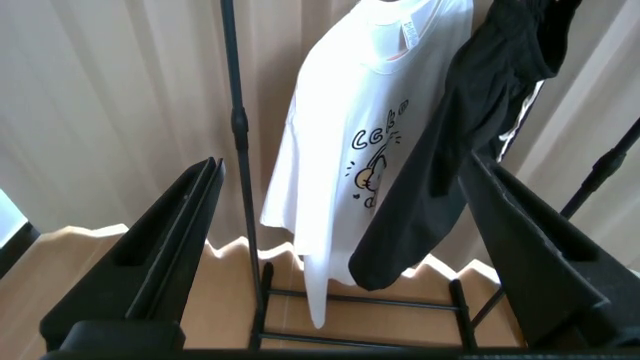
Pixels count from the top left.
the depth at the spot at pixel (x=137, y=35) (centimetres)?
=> 59.4 cm
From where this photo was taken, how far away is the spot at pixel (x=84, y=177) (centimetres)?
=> 89.2 cm
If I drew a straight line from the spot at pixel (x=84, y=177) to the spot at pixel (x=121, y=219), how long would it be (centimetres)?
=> 19.2 cm
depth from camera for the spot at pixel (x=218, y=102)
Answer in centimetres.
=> 68.9 cm
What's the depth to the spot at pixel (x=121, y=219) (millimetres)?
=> 1028 mm
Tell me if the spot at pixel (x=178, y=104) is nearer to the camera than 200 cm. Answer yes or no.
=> yes
